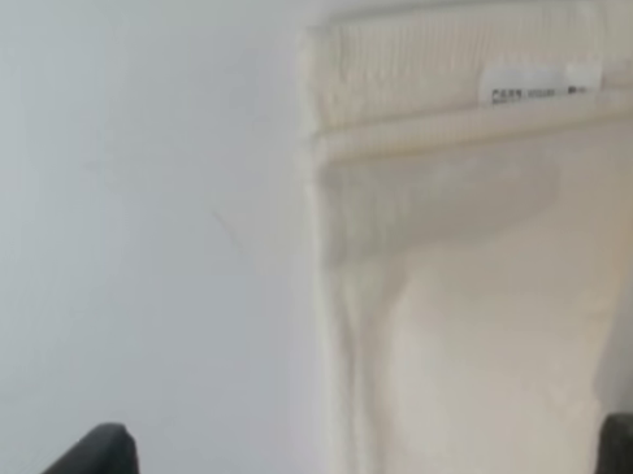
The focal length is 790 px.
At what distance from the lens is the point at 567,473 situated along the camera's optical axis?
0.22 meters

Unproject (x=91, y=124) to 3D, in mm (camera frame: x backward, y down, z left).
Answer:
(-182, -26, 51)

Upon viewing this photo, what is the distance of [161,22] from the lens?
0.576 ft

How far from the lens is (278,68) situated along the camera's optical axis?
181 mm

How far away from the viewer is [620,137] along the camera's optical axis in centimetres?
19.2

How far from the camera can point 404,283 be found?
20.2cm

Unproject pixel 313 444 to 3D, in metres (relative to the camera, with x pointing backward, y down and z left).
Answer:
(-0.215, 0.057, 0.001)

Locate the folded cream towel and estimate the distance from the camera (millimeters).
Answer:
(472, 333), 206 millimeters

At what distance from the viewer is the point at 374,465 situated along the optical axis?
0.22 m

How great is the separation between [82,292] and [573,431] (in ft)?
0.45

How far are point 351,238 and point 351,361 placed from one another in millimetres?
35

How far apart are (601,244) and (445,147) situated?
0.164ft

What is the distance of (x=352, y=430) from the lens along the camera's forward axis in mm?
214

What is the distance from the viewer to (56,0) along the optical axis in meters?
0.17

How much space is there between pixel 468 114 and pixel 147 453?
12.2 cm
